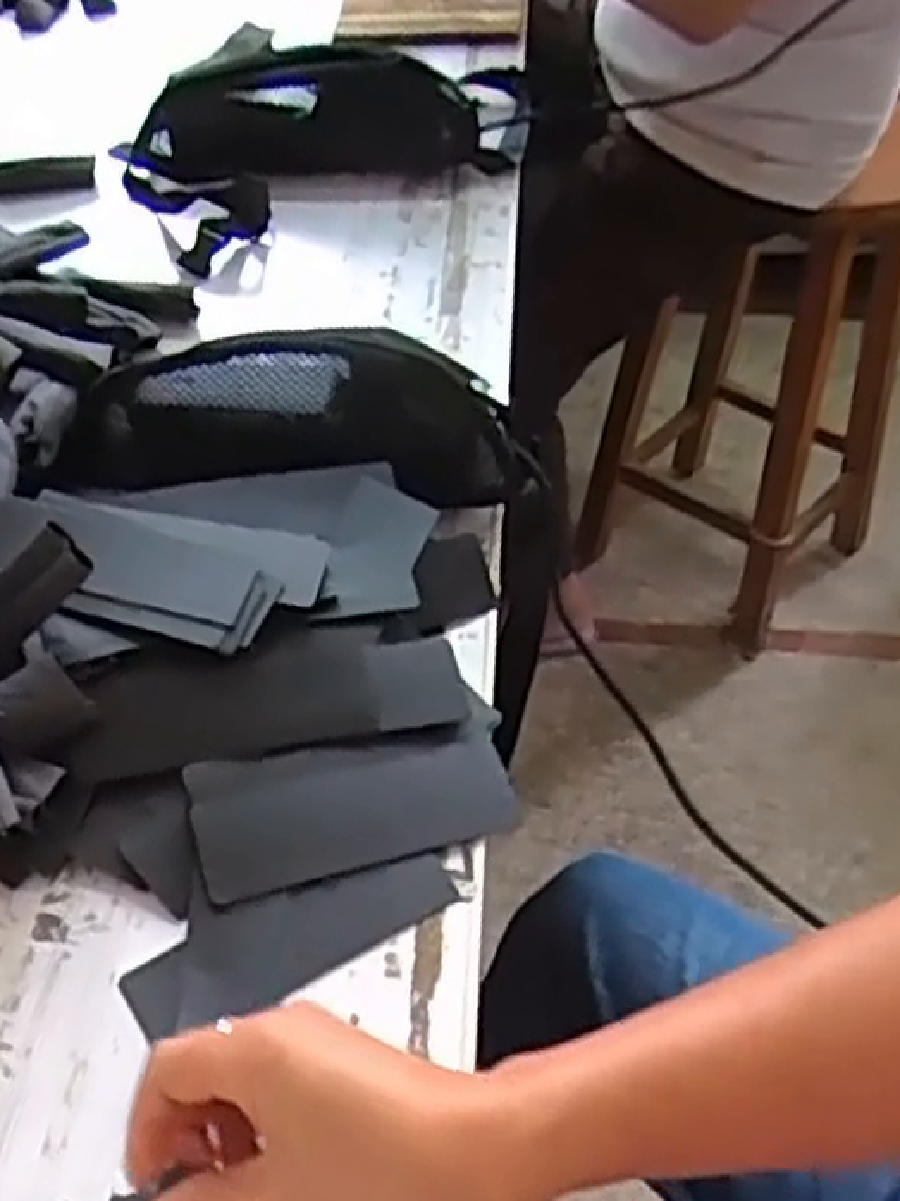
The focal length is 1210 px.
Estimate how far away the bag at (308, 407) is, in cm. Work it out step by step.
Opposite edges: (80, 401), (505, 422)
Physical size ≈ 25.6 cm
Size in the image = √((505 − 80)² + (422 − 401)²) = 426 px
Distance from the camera = focal length × physical size / size in the image = 1210 × 25.6 / 426 = 72.7 cm
